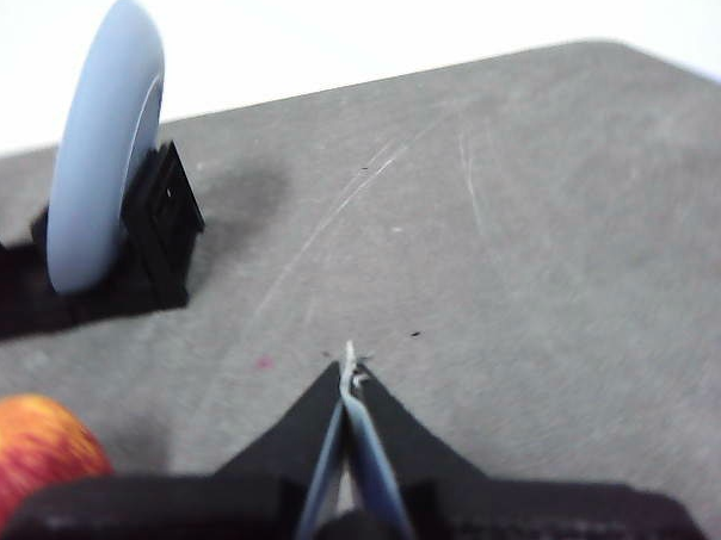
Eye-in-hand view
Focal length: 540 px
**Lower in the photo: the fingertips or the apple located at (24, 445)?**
the apple located at (24, 445)

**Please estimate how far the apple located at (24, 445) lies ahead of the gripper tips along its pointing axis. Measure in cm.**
5.2

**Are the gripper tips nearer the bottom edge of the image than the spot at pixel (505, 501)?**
no

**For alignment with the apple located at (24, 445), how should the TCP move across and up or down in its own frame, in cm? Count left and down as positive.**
[+12.2, +6.3]

